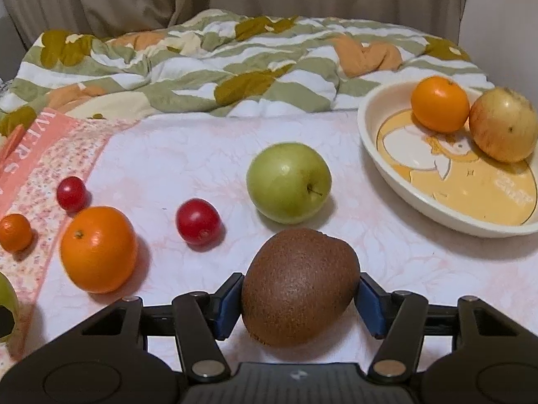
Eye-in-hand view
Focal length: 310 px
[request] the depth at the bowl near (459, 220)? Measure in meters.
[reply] About 0.173 meters.
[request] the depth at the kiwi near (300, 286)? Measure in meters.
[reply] About 0.115 meters.
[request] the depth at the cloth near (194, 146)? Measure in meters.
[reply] About 0.272 meters.
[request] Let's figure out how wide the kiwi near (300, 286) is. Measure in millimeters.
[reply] I'd say 44 millimeters.
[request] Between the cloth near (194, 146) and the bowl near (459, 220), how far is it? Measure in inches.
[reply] Approximately 9.0 inches.
